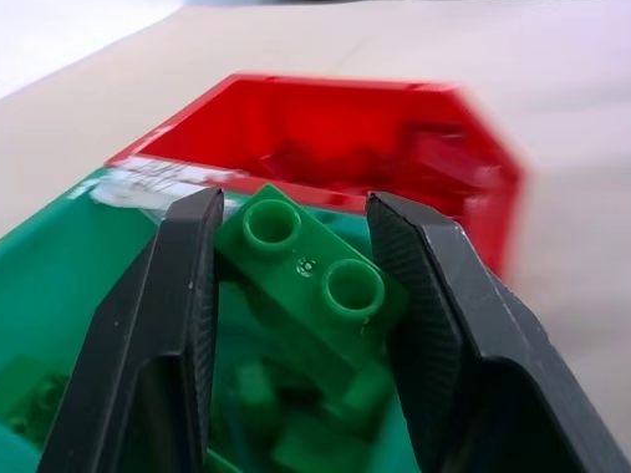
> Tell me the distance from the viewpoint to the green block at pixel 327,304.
76 millimeters
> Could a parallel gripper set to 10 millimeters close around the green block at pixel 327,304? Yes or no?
No
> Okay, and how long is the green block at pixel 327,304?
34 millimeters
